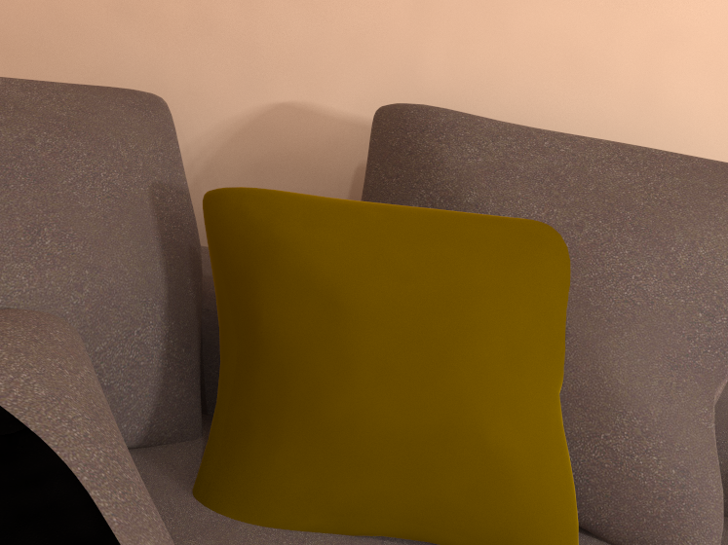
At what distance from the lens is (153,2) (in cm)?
177

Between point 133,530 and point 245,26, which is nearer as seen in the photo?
point 133,530

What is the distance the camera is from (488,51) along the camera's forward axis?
5.58 ft

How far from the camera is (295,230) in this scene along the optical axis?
4.01 ft

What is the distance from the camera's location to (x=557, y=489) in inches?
47.5

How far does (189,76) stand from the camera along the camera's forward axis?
5.94 ft

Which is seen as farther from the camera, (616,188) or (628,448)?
(616,188)

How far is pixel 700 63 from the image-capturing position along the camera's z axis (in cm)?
165

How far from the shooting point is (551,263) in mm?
1282

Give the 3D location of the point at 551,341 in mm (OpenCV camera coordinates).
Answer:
(271, 100, 1251)

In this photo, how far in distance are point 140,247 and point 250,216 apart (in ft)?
0.62

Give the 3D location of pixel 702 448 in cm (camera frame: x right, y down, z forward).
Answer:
(50, 26, 127)

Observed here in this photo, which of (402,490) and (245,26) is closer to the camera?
(402,490)

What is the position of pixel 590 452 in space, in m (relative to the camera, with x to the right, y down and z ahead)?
(0.33, 0.26, 1.27)

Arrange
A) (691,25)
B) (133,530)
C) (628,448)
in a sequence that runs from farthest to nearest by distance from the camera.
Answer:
1. (691,25)
2. (628,448)
3. (133,530)

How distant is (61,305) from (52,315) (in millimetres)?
28

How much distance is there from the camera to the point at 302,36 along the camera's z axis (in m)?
1.75

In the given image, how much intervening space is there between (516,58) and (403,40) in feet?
0.74

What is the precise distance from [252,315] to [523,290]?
1.28ft

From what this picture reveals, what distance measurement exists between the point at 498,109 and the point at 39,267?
3.15 ft

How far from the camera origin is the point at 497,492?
3.85ft

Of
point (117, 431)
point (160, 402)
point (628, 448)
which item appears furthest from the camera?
point (160, 402)

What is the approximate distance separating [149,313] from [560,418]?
2.06 feet
